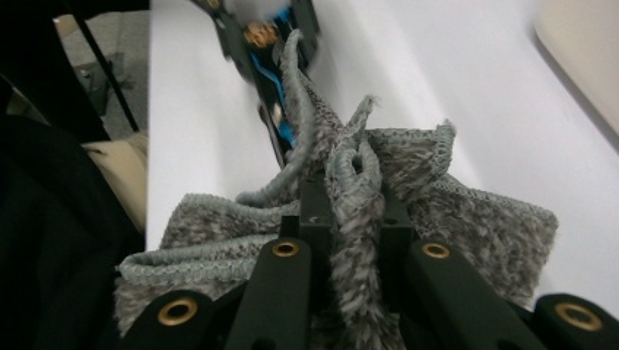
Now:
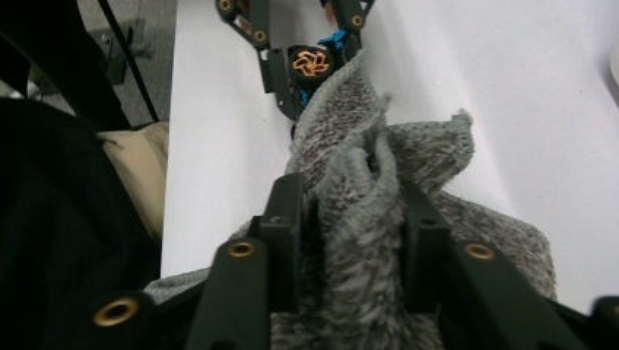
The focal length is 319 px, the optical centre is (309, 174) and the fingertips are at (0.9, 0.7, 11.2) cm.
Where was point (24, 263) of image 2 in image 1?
[15, 258]
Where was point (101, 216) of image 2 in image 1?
[88, 214]
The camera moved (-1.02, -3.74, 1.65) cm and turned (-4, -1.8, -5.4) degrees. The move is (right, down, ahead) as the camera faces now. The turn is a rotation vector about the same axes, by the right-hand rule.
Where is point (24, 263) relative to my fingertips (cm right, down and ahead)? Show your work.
Same point in image 1: (15, 258)
Lens distortion: small
With the camera's turn undone = (15, 258) rotated by (4, 1.8, 5.4) degrees = (31, 206)
Parallax in y = 206 - 263 = -57 px
Pixels from centre = 206 - 174 = 32 px
Depth = (focal length × move down - pixels from centre × move ahead) / parallax = (319 × (-3.74) - 32 × 1.65) / (-57) = (-1193.06 - 52.8) / (-57) = -1245.86 / (-57) = 21.9 cm
Right of the camera ≈ -19.8 cm
Down from the camera ≈ 6.1 cm
Offset = (right, down, depth) - fingertips = (-19.8, 6.1, 21.9) - (0.9, 0.7, 11.2) = (-20.7, 5.4, 10.7) cm
Would closing now pinch that exact spot? no
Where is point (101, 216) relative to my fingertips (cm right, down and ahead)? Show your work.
Same point in image 1: (88, 214)
Lens distortion: small
With the camera's turn undone = (88, 214) rotated by (4, 1.8, 5.4) degrees = (102, 171)
Parallax in y = 171 - 216 = -45 px
Pixels from centre = 171 - 174 = -3 px
Depth = (focal length × move down - pixels from centre × move ahead) / parallax = (319 × (-3.74) - (-3) × 1.65) / (-45) = (-1193.06 - (-4.95)) / (-45) = -1188.11 / (-45) = 26.4 cm
Right of the camera ≈ -17.4 cm
Down from the camera ≈ 3.5 cm
Offset = (right, down, depth) - fingertips = (-17.4, 3.5, 26.4) - (0.9, 0.7, 11.2) = (-18.3, 2.8, 15.2) cm
Would closing now pinch that exact spot? no
